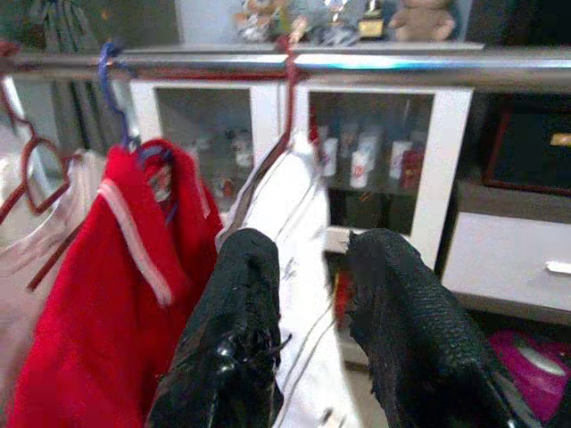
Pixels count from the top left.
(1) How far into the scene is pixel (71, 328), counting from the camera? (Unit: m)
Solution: Around 0.223 m.
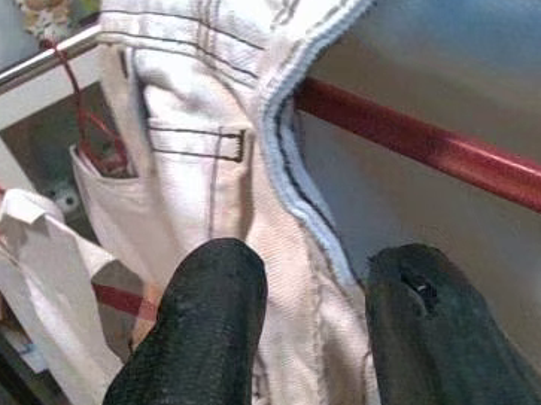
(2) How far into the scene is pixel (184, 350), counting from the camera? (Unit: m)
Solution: Around 0.068 m.
